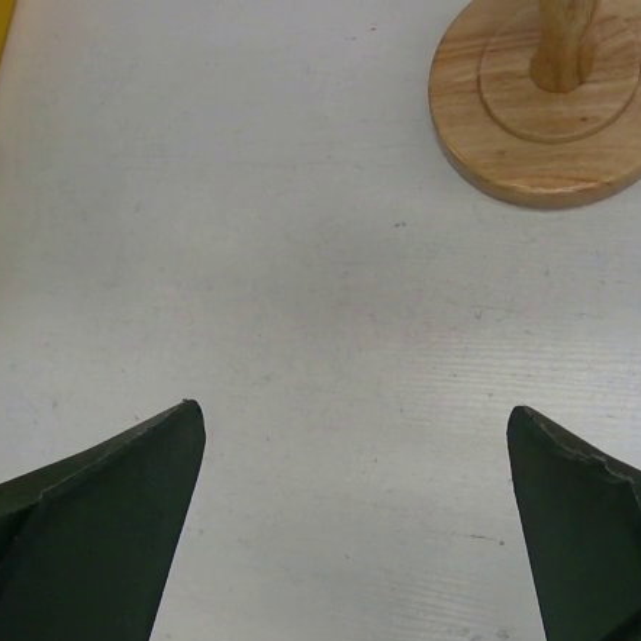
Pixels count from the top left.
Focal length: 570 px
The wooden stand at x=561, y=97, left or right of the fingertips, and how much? right: 11.2 cm
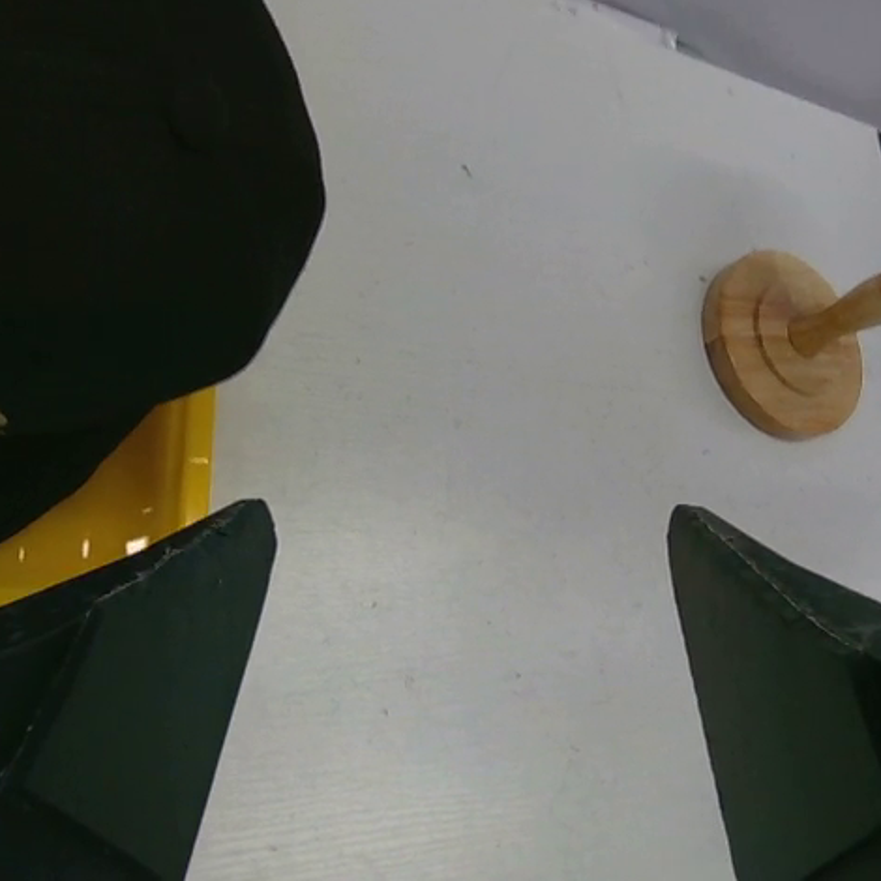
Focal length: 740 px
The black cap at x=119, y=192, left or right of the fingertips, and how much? left: 8.2 cm
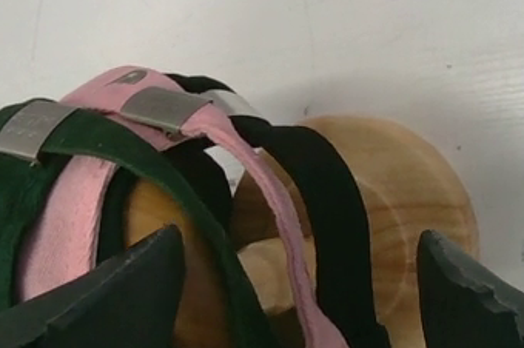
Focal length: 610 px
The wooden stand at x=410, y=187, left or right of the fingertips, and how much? right: 5.3 cm
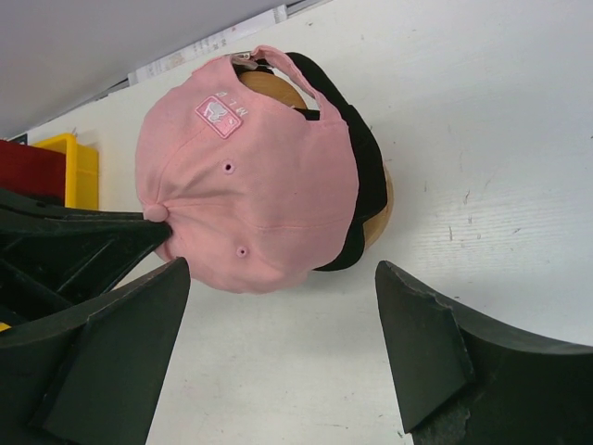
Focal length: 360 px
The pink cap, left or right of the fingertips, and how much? left: 2.1 cm
